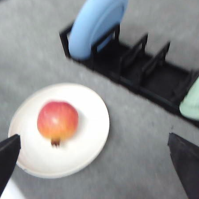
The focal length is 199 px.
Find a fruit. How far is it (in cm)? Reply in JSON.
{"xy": [57, 121], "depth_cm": 35.9}
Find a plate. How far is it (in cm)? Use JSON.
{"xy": [95, 120], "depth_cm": 41.4}
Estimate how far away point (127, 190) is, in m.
0.332
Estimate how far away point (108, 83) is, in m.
0.483
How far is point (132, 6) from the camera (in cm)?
68.6
